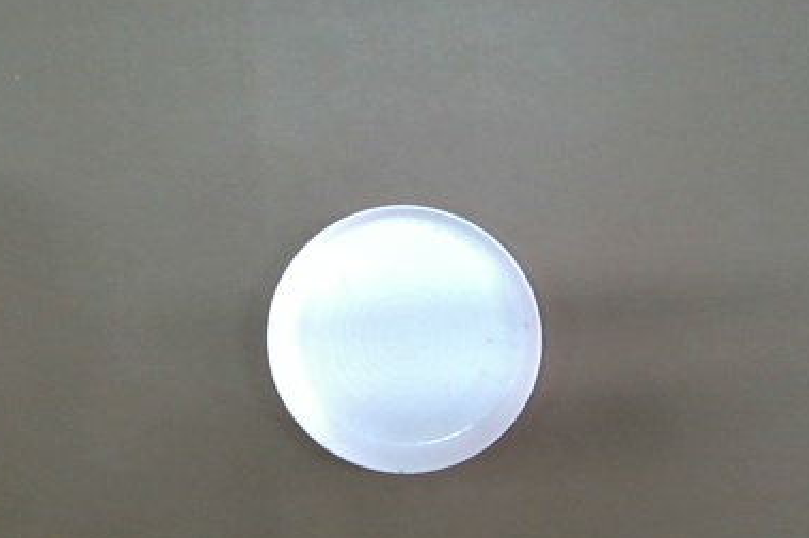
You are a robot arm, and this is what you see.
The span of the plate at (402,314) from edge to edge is 7.3 inches.
